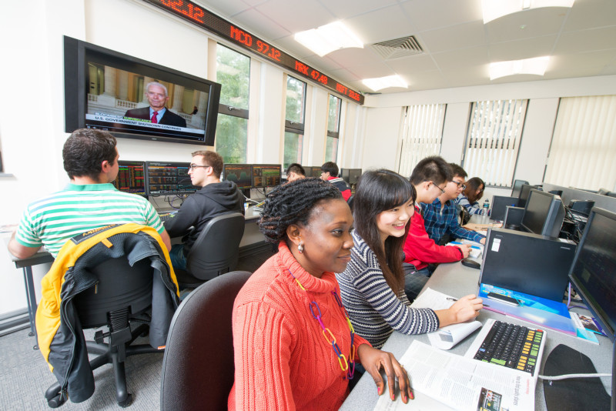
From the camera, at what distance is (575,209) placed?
2131 millimetres

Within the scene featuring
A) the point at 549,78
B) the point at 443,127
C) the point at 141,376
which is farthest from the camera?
the point at 443,127

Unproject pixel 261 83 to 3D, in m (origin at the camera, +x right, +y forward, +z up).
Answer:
(-0.66, 3.73, 1.73)

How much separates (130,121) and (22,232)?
1.47 metres

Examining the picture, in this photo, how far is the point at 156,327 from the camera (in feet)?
4.15

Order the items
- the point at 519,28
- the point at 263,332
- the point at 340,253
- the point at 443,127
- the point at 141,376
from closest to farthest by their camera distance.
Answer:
the point at 263,332
the point at 340,253
the point at 141,376
the point at 519,28
the point at 443,127

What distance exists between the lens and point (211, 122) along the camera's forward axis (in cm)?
300

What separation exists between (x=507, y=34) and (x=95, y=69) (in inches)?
169

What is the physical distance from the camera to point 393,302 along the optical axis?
0.94 metres

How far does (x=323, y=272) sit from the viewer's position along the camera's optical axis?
31.0 inches

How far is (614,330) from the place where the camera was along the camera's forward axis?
719 millimetres

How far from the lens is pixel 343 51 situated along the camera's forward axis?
3.84 metres

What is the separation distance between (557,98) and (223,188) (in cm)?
598

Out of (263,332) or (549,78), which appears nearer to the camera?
(263,332)

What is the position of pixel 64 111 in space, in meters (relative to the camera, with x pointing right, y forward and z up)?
(-1.87, 2.02, 0.72)

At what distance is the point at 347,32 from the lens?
11.0 ft

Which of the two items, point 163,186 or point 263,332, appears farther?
point 163,186

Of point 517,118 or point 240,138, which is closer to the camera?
point 240,138

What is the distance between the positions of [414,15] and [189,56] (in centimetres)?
247

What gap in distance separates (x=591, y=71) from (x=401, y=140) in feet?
10.3

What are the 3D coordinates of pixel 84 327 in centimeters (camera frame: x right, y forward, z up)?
(-103, 121, -56)

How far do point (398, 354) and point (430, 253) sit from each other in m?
1.01

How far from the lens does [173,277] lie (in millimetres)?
1292
